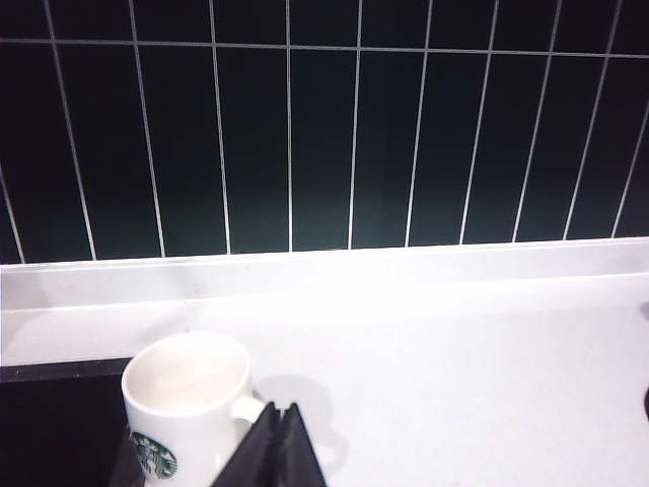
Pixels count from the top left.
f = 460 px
The forward distance from the fingertips along the tool axis to the mug is 183 millimeters.
Aligning the TCP with the mug requires a shift to the left.
